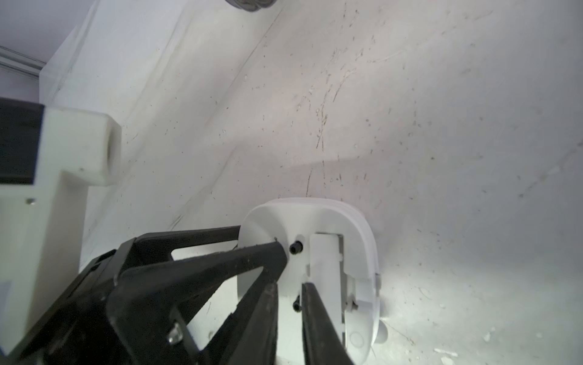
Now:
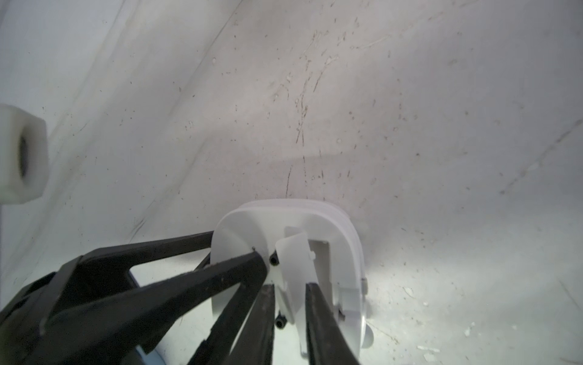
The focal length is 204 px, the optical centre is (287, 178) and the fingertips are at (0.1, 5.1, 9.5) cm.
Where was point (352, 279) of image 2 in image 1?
[365, 272]
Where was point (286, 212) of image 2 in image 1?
[305, 207]
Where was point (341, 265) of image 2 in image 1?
[355, 258]
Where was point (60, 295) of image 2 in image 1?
[124, 262]
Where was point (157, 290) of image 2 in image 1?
[197, 262]
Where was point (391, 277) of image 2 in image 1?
[406, 277]
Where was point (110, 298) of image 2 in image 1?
[162, 264]
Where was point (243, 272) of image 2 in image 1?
[266, 258]
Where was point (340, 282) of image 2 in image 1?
[353, 274]
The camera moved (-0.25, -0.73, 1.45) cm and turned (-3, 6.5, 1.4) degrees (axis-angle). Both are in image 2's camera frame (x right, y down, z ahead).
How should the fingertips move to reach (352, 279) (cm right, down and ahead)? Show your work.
In image 1: (365, 272)
Lens distortion: small
With the camera's turn undone = (365, 272) rotated by (3, -6.5, -1.4) degrees = (340, 255)
Parallax in y = 255 - 279 = -24 px
Pixels from centre = 255 - 178 = 77 px
Depth = (focal length * move down - pixels from centre * move ahead) / parallax = (204 * (-0.73) - 77 * 1.45) / (-24) = (-148.92 - 111.65) / (-24) = -260.57 / (-24) = 10.9 cm
Right of the camera: about 3.5 cm
Down from the camera: about 5.0 cm
Offset = (right, down, depth) - fingertips = (3.5, 5.0, 10.9) - (0.1, 5.1, 9.5) = (3.4, -0.1, 1.4) cm
Would closing now pinch that exact spot? maybe
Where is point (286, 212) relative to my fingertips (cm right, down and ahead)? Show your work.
In image 1: (305, 207)
Lens distortion: small
With the camera's turn undone = (305, 207) rotated by (3, -6.5, -1.4) degrees = (282, 196)
Parallax in y = 196 - 212 = -16 px
Pixels from centre = 196 - 178 = 18 px
Depth = (focal length * move down - pixels from centre * move ahead) / parallax = (204 * (-0.73) - 18 * 1.45) / (-16) = (-148.92 - 26.1) / (-16) = -175.02 / (-16) = 10.9 cm
Right of the camera = (x - centre x) * depth / focal length = (286 - 287) * 10.9 / 204 = -0.1 cm
Down from the camera = (y - centre y) * depth / focal length = (212 - 178) * 10.9 / 204 = 1.8 cm
Offset = (right, down, depth) - fingertips = (-0.1, 1.8, 10.9) - (0.1, 5.1, 9.5) = (-0.2, -3.3, 1.4) cm
Would closing now pinch that exact spot? no
